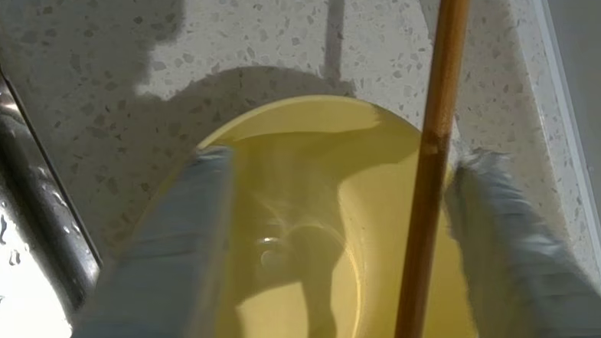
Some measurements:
The range from the camera to the spot at pixel (164, 34) is 0.170 meters.
In this image, the depth of the spot at pixel (156, 24) is roughly 0.169 meters.
Measured from the camera, the spot at pixel (539, 167) is 0.220 meters away.
Taking the spot at pixel (174, 116) as the reference, the spot at pixel (37, 222) is farther away by 0.144 meters.
Of the spot at pixel (571, 165) and the spot at pixel (20, 77), the more distant from the viewpoint is the spot at pixel (571, 165).
